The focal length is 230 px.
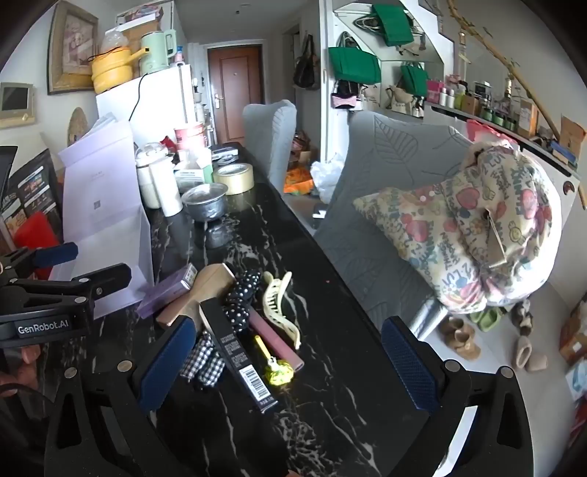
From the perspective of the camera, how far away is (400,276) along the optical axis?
37.1cm

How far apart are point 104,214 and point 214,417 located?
444 millimetres

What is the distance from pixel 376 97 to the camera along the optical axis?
64.41 inches

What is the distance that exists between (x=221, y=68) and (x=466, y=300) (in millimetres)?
4092

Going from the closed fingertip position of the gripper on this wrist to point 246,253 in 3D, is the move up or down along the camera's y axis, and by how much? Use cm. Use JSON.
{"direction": "up", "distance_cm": 3.2}

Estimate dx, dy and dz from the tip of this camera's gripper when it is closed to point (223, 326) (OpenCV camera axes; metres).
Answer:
(-0.061, 0.034, 0.066)

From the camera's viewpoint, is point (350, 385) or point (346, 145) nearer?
point (350, 385)

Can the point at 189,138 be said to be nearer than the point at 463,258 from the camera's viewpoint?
No

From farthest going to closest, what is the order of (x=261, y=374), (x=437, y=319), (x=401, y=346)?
(x=437, y=319), (x=261, y=374), (x=401, y=346)

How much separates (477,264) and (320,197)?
1.727 metres

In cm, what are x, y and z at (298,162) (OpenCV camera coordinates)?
(10.2, -90.7, 220.0)

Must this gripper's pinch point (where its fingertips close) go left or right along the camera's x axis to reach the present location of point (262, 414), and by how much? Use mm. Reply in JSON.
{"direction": "left", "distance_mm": 26}

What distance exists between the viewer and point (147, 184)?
43.5 cm

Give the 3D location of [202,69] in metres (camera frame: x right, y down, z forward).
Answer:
(-1.319, -2.777, 2.439)

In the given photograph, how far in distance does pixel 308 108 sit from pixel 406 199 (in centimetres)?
223.9

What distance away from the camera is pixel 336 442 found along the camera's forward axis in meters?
0.146

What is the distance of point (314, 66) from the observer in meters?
1.577

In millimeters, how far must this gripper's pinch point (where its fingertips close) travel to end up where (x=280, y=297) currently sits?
137

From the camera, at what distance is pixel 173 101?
2.594 feet

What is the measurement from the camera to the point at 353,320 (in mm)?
254

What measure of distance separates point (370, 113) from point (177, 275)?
51.6cm

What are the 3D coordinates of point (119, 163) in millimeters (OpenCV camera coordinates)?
(-399, -205, 395)

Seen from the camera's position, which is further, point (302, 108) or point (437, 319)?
point (302, 108)

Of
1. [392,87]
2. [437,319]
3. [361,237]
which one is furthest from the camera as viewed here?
[392,87]

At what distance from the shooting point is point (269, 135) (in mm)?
605

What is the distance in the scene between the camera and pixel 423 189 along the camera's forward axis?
0.300 m

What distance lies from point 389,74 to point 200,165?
2233 mm
